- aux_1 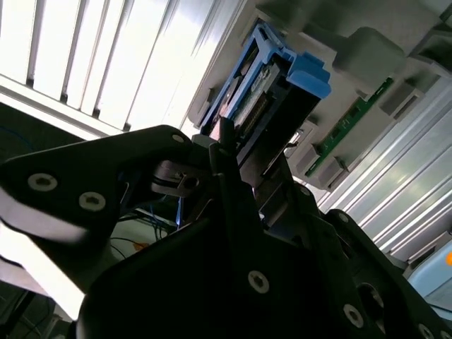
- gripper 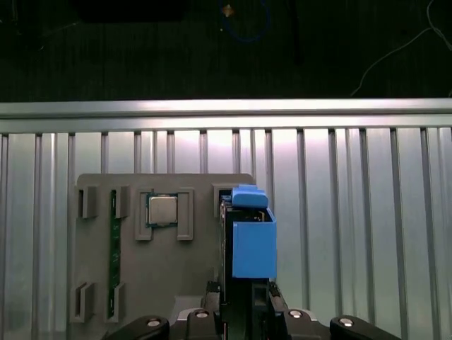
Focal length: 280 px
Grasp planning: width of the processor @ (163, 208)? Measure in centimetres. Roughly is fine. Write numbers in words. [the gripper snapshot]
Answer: three centimetres
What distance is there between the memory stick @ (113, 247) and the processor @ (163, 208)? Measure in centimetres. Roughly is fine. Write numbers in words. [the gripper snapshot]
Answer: seven centimetres
